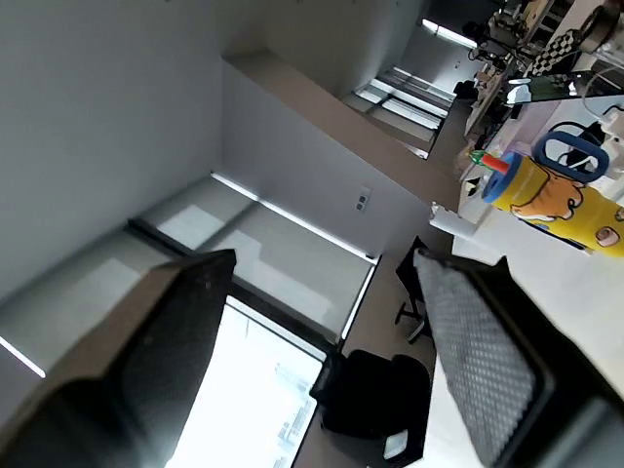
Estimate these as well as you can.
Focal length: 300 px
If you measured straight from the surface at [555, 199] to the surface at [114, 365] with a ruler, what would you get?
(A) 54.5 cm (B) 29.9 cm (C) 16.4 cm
(A) 54.5 cm

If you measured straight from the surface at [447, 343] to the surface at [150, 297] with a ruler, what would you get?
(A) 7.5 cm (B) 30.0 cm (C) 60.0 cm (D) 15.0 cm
(A) 7.5 cm

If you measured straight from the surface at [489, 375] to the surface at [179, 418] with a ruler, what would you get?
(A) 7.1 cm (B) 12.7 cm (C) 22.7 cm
(A) 7.1 cm

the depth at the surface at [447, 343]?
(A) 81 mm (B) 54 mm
(A) 81 mm

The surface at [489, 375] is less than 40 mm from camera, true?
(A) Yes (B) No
(B) No

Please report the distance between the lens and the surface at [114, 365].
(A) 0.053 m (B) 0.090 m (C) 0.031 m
(A) 0.053 m

